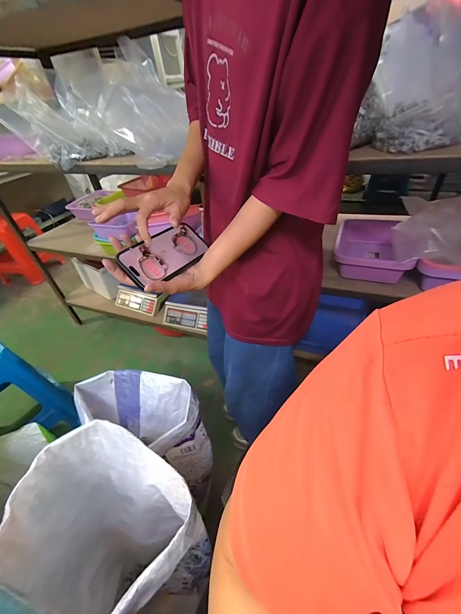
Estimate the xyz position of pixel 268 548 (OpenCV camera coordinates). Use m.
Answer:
(0.023, 0.149, 0.161)

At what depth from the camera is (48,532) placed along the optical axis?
18.65 inches

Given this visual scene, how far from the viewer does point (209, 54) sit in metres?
0.402

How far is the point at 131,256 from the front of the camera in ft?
1.268

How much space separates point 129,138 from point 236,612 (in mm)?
906

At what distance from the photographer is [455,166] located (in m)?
0.501

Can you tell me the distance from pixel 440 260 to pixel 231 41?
26.35 inches

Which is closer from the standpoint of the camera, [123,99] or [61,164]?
[123,99]

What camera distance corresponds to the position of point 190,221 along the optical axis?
3.581 feet

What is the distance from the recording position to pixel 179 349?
1412 millimetres

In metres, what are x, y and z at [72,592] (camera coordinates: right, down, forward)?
(-0.339, 0.614, 0.558)

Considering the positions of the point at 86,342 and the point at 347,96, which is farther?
the point at 86,342

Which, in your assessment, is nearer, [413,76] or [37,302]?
[413,76]

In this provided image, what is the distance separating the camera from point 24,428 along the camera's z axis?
1.707 ft

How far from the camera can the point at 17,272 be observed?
2.065 m

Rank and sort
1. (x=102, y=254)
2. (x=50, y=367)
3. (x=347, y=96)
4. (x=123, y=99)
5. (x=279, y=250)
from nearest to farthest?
(x=347, y=96)
(x=279, y=250)
(x=123, y=99)
(x=102, y=254)
(x=50, y=367)

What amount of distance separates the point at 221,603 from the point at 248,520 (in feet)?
0.179

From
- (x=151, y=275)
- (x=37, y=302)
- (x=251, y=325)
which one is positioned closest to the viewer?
(x=151, y=275)

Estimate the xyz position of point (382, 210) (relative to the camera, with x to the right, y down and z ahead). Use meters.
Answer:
(1.289, -0.821, 2.201)

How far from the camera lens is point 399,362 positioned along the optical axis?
4.38 inches

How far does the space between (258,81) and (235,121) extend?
66 mm

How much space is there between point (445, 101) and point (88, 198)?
1656mm

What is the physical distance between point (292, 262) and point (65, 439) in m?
0.527
